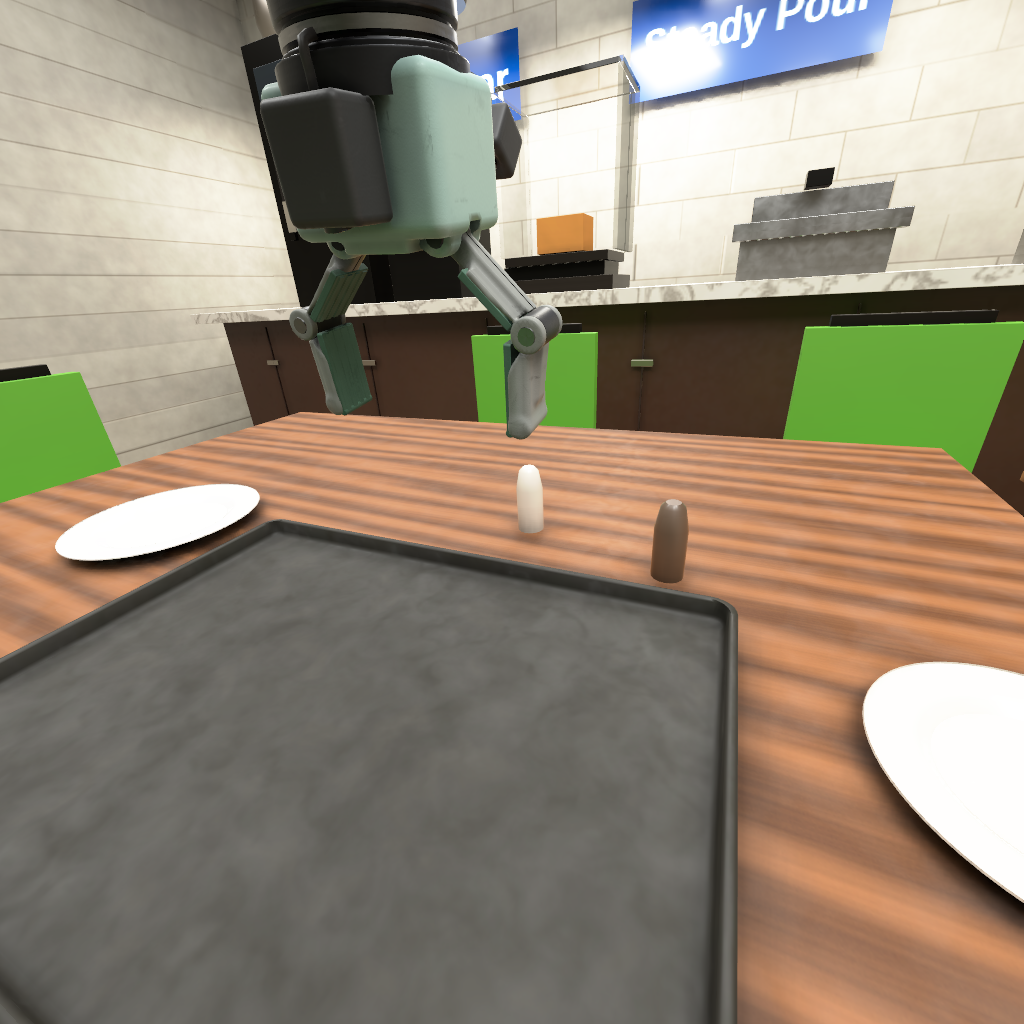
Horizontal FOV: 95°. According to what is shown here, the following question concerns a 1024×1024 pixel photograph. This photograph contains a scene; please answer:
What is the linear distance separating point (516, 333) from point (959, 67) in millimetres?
3690

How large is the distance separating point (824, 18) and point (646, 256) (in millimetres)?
1290

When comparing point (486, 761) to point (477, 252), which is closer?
point (477, 252)

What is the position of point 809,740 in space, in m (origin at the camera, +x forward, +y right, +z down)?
(0.329, 0.211, 0.162)

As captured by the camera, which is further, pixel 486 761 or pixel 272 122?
pixel 486 761

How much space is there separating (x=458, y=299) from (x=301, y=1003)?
2.411m

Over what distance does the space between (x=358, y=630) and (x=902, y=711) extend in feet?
1.467

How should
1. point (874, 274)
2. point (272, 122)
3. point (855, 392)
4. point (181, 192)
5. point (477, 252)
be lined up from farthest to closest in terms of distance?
point (181, 192), point (874, 274), point (855, 392), point (477, 252), point (272, 122)

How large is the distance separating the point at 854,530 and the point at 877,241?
1708 millimetres

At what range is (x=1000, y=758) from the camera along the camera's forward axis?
0.996 ft

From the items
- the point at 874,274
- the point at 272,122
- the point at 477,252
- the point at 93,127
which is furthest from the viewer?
the point at 93,127

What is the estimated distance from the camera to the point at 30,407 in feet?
4.216

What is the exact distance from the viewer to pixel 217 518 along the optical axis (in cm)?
72.7

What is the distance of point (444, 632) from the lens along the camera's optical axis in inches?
17.50

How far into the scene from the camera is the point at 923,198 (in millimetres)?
2505

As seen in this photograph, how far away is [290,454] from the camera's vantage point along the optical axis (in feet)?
3.403

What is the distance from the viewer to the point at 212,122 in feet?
11.412

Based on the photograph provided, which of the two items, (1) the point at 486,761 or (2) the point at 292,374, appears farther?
(2) the point at 292,374

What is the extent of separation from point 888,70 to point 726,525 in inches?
130.09

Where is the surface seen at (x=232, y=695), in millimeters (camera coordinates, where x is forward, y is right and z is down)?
(387, -234, 153)

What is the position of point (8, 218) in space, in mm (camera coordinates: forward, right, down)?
(2579, -2805, -1635)

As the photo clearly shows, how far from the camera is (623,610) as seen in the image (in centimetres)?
45.9

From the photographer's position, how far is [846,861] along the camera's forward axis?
0.260 meters
